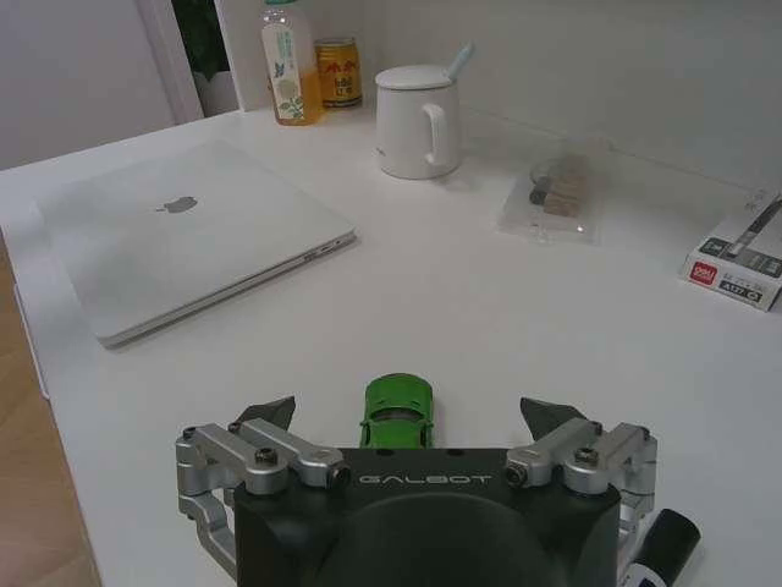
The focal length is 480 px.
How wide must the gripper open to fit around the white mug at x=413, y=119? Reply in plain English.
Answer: About 79 mm across.
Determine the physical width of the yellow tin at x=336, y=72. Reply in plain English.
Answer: It measures about 56 mm.
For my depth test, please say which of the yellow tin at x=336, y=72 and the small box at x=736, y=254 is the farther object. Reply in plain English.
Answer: That would be the yellow tin.
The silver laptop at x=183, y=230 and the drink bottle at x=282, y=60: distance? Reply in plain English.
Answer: Straight line: 299 mm.
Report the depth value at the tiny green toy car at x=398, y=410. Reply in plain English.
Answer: The tiny green toy car at x=398, y=410 sits about 233 mm away.
